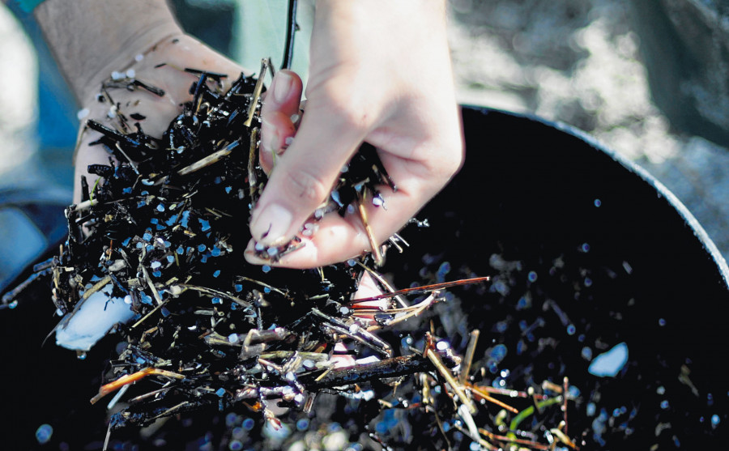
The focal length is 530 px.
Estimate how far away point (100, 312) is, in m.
0.257
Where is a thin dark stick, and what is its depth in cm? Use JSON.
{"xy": [424, 289], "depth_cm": 27.1}
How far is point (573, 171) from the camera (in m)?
0.296
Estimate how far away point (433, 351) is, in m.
0.242
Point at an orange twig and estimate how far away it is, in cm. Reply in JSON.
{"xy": [131, 380], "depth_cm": 23.0}
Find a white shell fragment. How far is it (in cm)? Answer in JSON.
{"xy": [91, 321], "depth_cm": 25.8}
